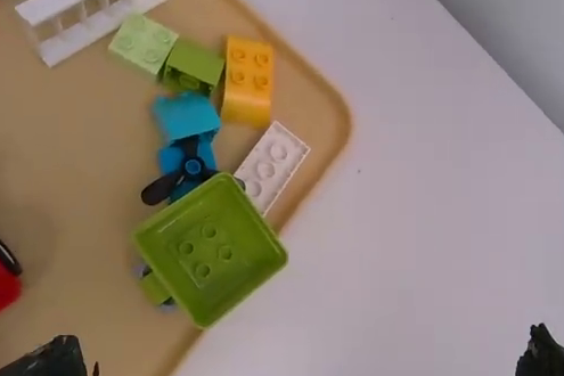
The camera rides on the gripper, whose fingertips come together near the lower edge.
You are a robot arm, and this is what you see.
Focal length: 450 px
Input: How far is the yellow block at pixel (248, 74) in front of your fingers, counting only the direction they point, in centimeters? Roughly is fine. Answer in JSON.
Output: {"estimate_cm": 23}
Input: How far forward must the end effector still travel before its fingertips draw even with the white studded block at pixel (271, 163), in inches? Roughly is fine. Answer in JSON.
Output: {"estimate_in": 8}
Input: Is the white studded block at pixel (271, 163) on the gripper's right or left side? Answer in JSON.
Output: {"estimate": "left"}
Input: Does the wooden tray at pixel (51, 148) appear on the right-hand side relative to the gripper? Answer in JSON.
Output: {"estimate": false}
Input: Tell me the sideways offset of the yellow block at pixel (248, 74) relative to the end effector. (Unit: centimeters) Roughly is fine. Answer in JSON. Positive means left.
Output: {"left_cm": 3}
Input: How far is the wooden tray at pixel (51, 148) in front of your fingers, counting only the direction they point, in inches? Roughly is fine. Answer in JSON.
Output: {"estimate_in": 7}
